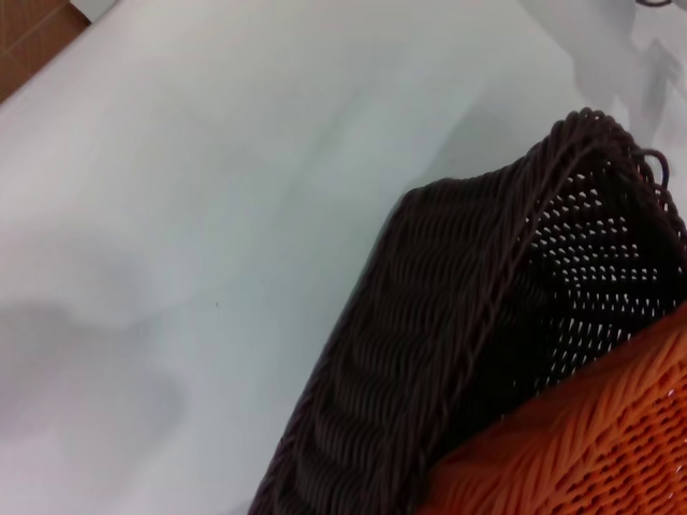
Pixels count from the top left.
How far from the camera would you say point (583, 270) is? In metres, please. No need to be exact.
approximately 0.36 metres
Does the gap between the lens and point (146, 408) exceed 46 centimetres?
no
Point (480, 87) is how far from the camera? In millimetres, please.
approximately 381 millimetres
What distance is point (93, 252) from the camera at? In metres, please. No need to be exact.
approximately 0.25 metres
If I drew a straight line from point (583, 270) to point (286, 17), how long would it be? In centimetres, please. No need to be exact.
approximately 21 centimetres
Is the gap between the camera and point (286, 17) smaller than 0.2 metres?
no
